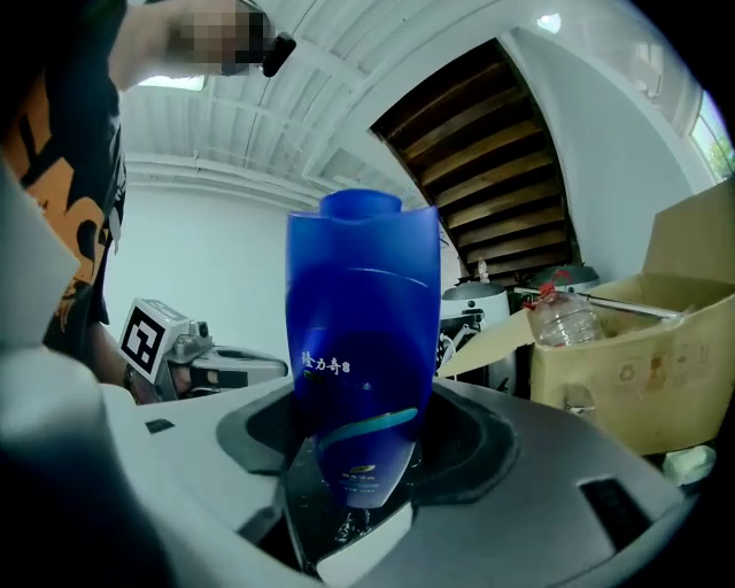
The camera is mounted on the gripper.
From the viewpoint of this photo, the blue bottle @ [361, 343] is 5 cm away.
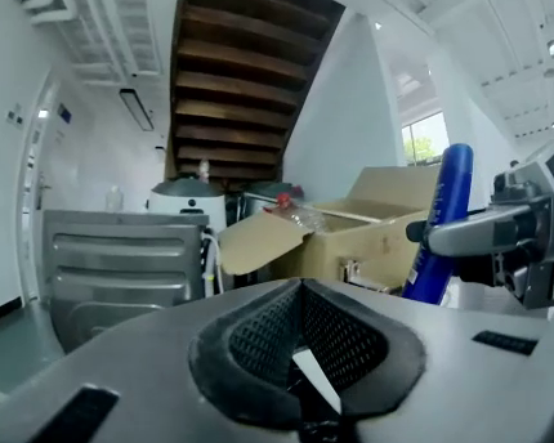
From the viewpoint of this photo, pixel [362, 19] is 91 cm away.
